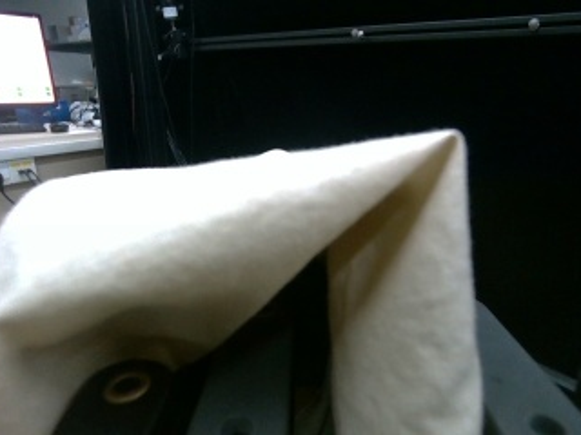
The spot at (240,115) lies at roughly 125 centimetres from the camera.
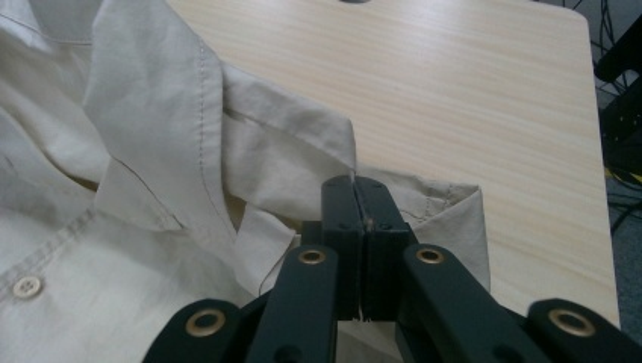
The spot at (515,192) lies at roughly 21 centimetres from the camera.
